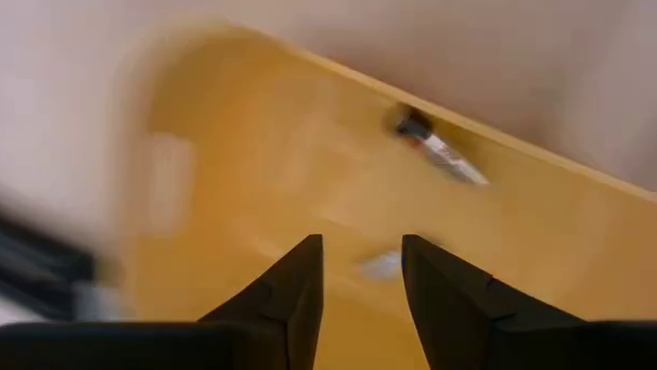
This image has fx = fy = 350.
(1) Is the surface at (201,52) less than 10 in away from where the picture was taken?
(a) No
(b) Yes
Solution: b
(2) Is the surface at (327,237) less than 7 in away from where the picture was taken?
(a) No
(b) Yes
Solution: a
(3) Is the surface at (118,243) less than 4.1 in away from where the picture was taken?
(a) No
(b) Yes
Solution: a
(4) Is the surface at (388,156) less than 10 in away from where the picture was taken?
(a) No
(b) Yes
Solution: b
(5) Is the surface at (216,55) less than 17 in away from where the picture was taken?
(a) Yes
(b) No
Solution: a
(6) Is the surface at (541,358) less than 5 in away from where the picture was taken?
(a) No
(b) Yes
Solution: b
